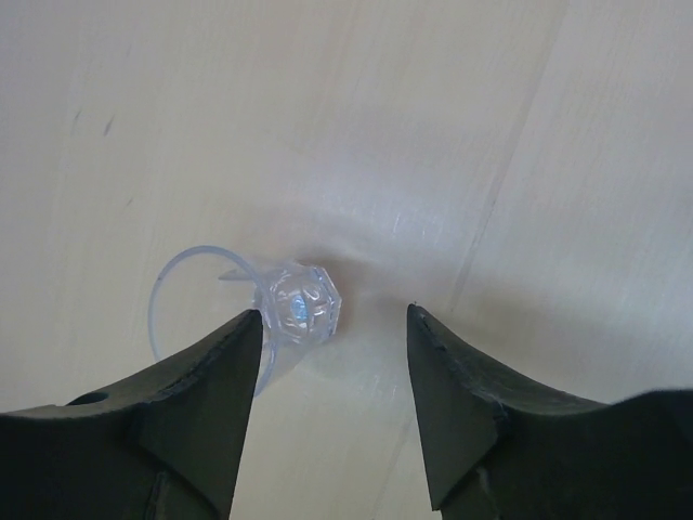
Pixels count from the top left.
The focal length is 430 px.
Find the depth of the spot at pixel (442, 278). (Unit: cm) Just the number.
19.5
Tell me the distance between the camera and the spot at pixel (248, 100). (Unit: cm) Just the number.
23.4
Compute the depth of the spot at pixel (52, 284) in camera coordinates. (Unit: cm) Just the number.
31.7
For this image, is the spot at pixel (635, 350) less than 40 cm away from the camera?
Yes
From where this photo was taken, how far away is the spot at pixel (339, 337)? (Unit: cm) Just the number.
21.8
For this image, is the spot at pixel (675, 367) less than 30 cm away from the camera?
Yes
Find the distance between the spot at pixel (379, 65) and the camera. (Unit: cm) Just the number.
20.2
